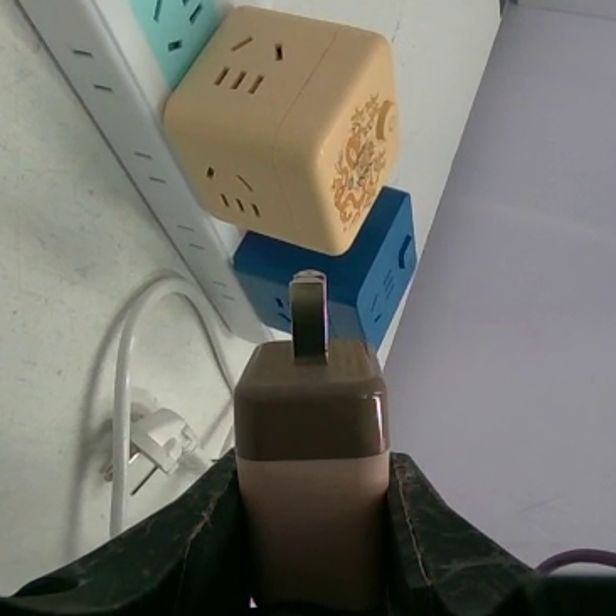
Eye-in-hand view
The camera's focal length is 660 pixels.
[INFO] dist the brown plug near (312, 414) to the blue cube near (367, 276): 16.5 cm
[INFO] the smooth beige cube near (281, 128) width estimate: 8.0 cm
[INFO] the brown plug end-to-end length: 6.1 cm
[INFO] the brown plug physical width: 2.6 cm
